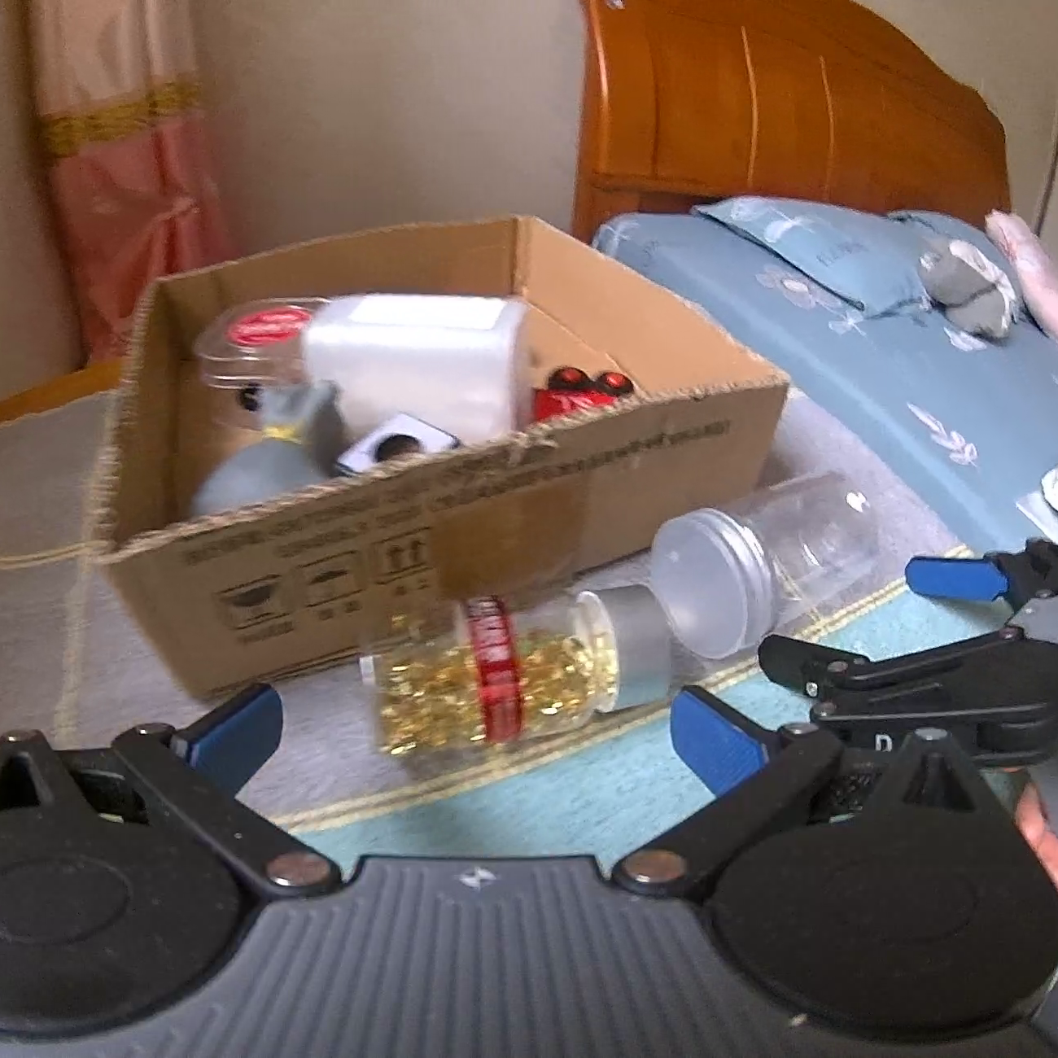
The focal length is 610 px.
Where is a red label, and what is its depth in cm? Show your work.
Location: (490, 630)
Edges: (484, 596), (508, 741)
Size in pixels = sqrt((508 - 484)**2 + (741 - 596)**2) = 147 px
Real size ~ 4.3 cm
Distance from the camera = focal length * real size / size in pixels = 610 * 4.3 / 147 = 17.8 cm
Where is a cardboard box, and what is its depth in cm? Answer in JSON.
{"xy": [281, 585], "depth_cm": 17.1}
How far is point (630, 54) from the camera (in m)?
0.79
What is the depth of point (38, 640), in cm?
20.6
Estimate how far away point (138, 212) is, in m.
0.62
